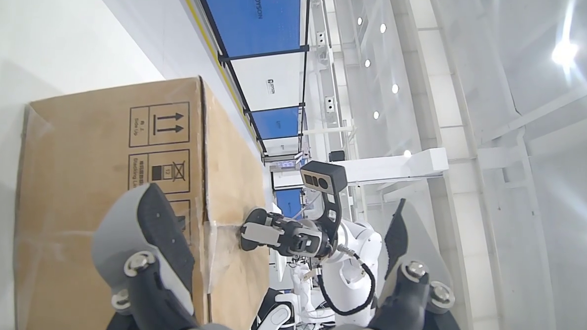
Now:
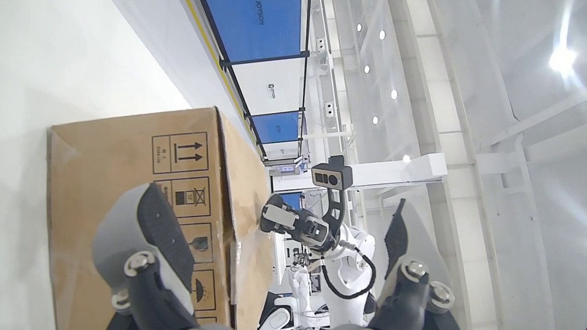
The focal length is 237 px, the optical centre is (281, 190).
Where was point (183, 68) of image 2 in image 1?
[180, 64]
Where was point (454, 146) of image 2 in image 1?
[456, 140]
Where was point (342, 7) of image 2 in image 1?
[342, 0]
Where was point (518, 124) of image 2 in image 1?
[520, 118]
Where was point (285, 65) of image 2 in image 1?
[284, 60]
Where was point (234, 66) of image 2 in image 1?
[233, 61]
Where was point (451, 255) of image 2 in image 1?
[452, 250]
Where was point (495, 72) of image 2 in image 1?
[497, 65]
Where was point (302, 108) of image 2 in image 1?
[302, 104]
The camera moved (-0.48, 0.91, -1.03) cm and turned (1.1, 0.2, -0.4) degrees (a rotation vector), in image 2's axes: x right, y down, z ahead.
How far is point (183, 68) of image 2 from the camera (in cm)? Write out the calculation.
Match in image 1: (180, 64)
Lens distortion: small
Corrected for the turn = (180, 64) rotated by (-1.1, -0.2, 0.4) degrees = (181, 69)
Disparity in x = 181 − 183 = -2 px, too small to triangulate
Depth by eye ≈ 189.7 cm
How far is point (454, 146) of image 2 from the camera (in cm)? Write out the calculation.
Match in image 1: (456, 140)
Lens distortion: small
Corrected for the turn = (456, 140) rotated by (-1.1, -0.2, 0.4) degrees = (454, 146)
Disparity in x = 454 − 454 = 0 px, too small to triangulate
Depth by eye ≈ 475.2 cm
